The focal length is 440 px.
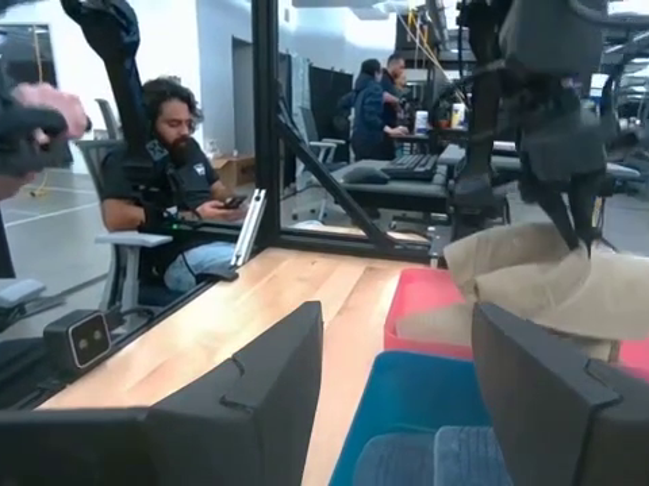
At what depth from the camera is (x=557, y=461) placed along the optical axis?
66 millimetres

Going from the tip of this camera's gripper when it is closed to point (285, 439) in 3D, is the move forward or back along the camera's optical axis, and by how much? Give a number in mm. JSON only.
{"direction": "back", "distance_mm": 37}

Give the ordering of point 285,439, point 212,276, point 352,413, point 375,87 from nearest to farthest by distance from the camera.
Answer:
point 285,439, point 352,413, point 212,276, point 375,87

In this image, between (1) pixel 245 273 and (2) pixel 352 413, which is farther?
(1) pixel 245 273

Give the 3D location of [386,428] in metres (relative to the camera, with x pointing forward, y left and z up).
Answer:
(0.351, -0.050, -0.151)

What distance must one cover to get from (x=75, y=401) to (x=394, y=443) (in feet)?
0.96

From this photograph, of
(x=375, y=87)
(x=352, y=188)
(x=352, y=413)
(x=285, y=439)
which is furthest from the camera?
(x=375, y=87)

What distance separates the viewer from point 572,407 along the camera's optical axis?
0.06 metres

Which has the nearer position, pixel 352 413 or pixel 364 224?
pixel 352 413

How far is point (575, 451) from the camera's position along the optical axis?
0.06 m

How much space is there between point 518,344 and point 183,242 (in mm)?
905

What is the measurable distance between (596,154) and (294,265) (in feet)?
1.71

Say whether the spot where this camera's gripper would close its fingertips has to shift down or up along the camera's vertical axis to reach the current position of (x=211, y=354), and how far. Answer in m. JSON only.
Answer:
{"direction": "down", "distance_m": 0.101}

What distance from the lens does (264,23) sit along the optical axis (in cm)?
72.1

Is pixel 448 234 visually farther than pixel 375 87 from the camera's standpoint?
No

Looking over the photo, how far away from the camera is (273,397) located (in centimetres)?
6.3

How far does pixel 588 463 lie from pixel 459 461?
0.24 m

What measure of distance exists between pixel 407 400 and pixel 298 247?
19.95 inches

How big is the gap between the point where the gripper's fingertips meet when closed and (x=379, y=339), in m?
0.42

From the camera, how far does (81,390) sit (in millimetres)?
425

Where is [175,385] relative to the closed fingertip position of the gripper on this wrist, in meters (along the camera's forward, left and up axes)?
(0.324, 0.162, -0.118)

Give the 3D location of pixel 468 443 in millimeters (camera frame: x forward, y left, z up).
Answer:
(285, -97, -135)

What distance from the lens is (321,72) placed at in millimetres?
4424

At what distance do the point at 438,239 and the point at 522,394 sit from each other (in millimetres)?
771

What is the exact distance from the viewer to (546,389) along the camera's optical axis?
0.226 ft

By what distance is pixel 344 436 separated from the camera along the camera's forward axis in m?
0.36

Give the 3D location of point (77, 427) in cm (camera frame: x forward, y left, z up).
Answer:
(3.6, 1.9, -1.5)
